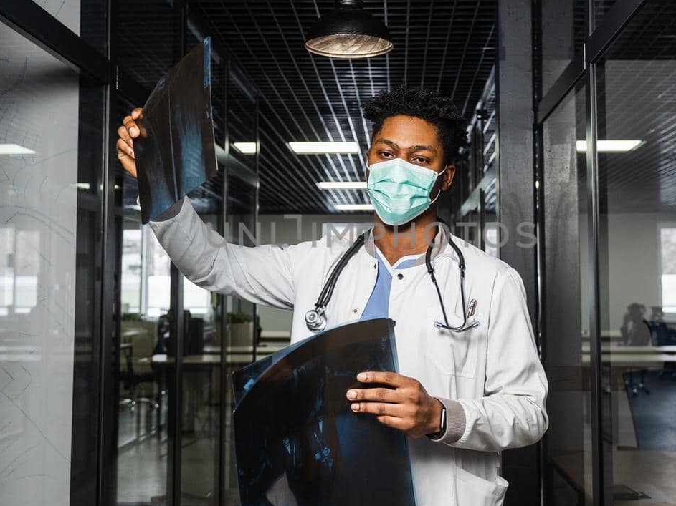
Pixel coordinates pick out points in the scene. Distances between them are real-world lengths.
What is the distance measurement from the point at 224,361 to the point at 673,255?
3.40m

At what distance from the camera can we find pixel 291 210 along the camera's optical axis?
13938 millimetres

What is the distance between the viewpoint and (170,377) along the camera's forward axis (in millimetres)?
3624

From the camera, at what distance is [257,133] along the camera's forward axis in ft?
20.0

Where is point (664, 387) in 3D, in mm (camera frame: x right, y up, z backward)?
(765, -316, -1998)

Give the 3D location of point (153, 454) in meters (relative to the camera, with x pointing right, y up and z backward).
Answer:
(-0.71, -0.78, -3.38)

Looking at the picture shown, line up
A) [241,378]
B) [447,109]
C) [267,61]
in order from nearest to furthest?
[241,378]
[447,109]
[267,61]

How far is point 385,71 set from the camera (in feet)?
19.0

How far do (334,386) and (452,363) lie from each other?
298mm

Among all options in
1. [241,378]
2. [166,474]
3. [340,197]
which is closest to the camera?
[241,378]

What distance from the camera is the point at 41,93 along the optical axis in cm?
230

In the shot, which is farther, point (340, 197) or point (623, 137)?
point (340, 197)

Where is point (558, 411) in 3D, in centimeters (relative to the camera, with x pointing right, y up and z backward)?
(75, -54, -291)

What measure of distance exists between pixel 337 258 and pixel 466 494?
56 centimetres

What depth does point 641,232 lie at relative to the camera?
2004mm

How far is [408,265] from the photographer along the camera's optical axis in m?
1.83

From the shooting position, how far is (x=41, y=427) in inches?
92.7

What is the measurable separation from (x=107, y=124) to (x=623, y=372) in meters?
1.69

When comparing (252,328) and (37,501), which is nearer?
(37,501)

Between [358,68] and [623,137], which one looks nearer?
[623,137]

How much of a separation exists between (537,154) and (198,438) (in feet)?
6.96

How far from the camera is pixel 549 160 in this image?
3128 mm

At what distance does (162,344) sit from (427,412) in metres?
2.20
